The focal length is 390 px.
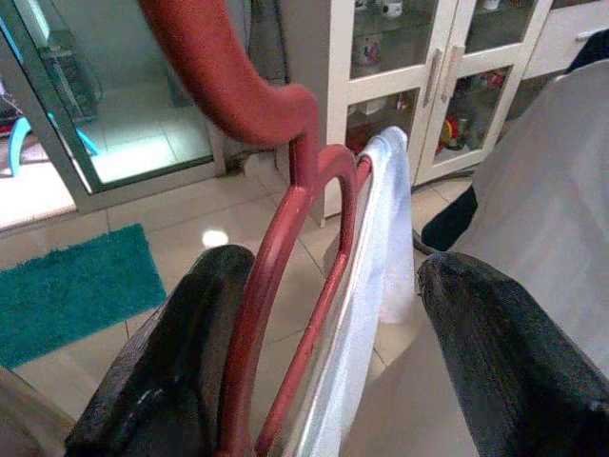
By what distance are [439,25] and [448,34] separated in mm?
41

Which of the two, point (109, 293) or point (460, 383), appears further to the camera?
point (109, 293)

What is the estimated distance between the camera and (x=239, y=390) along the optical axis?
7.9 cm

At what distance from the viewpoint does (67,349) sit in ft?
3.123

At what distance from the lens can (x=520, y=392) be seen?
6.1cm

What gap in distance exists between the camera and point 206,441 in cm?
7.0

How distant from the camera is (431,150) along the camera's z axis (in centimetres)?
120.1

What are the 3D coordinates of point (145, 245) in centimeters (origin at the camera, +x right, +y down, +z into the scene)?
(-49.0, 5.5, 117.6)

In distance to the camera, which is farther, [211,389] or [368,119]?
[368,119]

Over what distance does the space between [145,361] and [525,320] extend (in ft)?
0.211

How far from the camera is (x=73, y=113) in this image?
1106 millimetres

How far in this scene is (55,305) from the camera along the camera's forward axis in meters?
1.033

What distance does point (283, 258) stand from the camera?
88 mm

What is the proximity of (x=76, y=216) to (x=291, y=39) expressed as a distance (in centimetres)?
88.5

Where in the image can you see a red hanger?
(284, 218)

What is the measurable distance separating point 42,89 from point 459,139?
123.1cm

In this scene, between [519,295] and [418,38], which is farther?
[418,38]

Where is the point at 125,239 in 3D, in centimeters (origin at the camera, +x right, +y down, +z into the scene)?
(-55.7, 3.9, 118.9)
